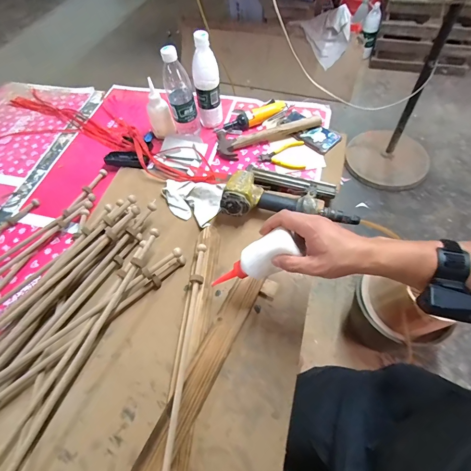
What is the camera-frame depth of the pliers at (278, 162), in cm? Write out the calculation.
Edge pixels: (258, 158), (304, 142)
Real size across the view: about 12.0 cm
Size in the image = sqrt((304 - 258)^2 + (158 - 142)^2) = 49 px
Focal length: about 300 px
Depth = focal length * real size / size in the image = 300 * 12.0 / 49 = 73.5 cm
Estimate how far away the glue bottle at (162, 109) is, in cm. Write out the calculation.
Edge pixels: (148, 77), (166, 137)
Real size across the view: about 16.2 cm
Size in the image = sqrt((166 - 148)^2 + (137 - 77)^2) = 63 px
Depth = focal length * real size / size in the image = 300 * 16.2 / 63 = 77.1 cm
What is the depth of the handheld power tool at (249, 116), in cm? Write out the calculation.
Edge pixels: (219, 129), (286, 104)
Real size across the view: about 19.3 cm
Size in the image = sqrt((286 - 219)^2 + (129 - 104)^2) = 72 px
Depth = focal length * real size / size in the image = 300 * 19.3 / 72 = 80.4 cm
